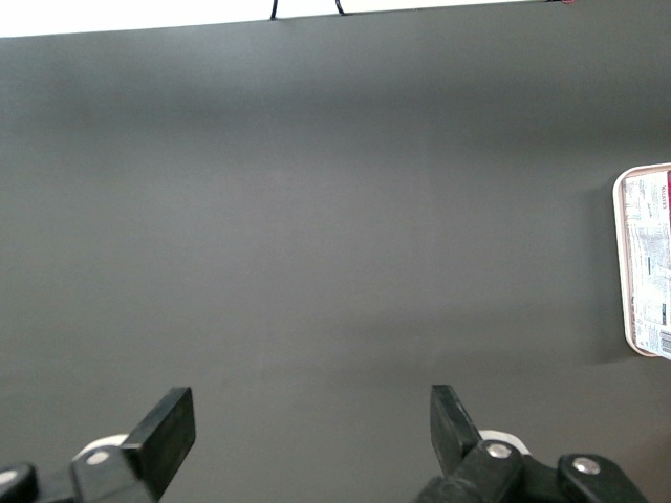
The surface at [346, 238] appears at a camera distance of 22.5 inches.
The surface at [278, 386] appears at a camera distance of 23.1 inches.
The camera's distance to the surface at [316, 285] comes out to 22.7 inches.
